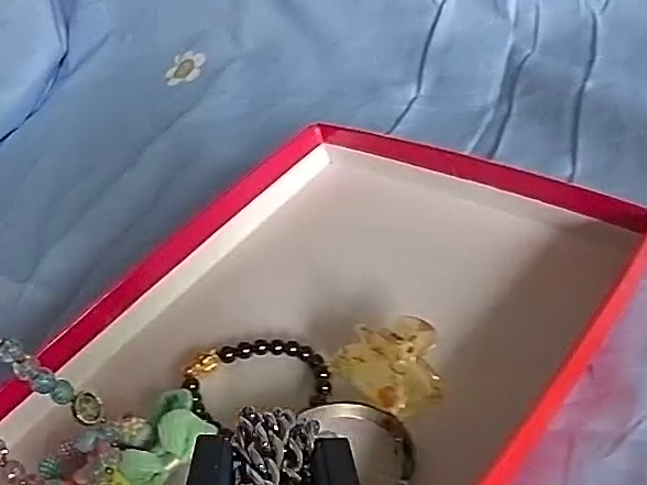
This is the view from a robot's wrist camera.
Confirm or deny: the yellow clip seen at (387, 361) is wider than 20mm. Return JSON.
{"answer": true}
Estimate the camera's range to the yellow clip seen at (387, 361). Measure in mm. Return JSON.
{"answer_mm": 257}
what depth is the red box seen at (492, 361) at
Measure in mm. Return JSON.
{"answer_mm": 265}
